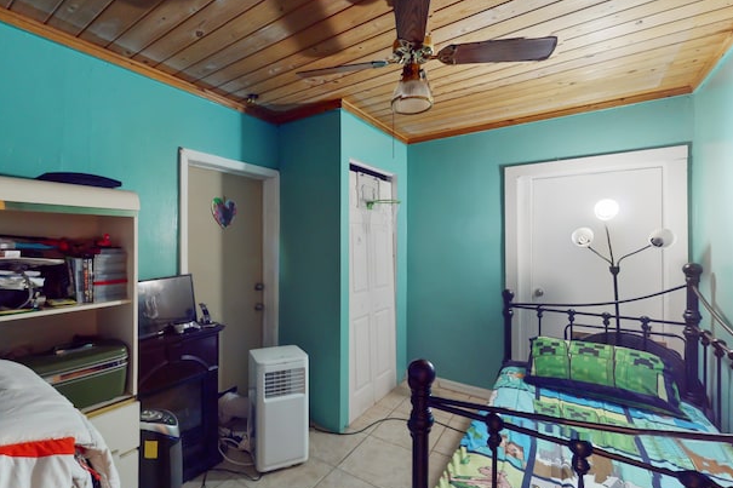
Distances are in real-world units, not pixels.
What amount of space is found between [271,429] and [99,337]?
3.58ft

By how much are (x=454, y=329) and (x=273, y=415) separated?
1827 mm

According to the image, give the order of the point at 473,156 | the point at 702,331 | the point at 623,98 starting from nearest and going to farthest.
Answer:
the point at 702,331, the point at 623,98, the point at 473,156

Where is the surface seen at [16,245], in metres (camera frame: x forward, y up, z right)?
(1.42, 0.00, -1.49)

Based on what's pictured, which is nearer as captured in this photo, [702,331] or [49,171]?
[49,171]

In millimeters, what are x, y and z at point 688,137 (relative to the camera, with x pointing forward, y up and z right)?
(2358, 743, 2241)

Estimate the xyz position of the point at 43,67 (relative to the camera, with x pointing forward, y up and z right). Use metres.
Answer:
(1.65, 0.88, -1.61)

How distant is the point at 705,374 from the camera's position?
2.09m

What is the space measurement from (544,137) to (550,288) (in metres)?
1.27

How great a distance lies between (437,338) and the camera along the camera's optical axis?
3322 millimetres

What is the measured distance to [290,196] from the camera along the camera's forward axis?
9.10 ft

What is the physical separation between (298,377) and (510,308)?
182cm

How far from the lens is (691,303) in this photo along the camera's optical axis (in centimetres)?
222

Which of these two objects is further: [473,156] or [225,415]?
[473,156]

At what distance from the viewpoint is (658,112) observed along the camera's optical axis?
243 cm

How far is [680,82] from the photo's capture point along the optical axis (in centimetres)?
229

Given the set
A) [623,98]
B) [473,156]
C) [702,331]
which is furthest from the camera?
[473,156]

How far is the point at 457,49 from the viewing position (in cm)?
138

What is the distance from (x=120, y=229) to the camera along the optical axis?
171 cm

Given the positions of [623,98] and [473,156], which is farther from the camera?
[473,156]

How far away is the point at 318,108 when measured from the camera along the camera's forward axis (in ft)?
8.50

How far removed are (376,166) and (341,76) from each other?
0.96 meters

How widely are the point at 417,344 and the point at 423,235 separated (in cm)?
111
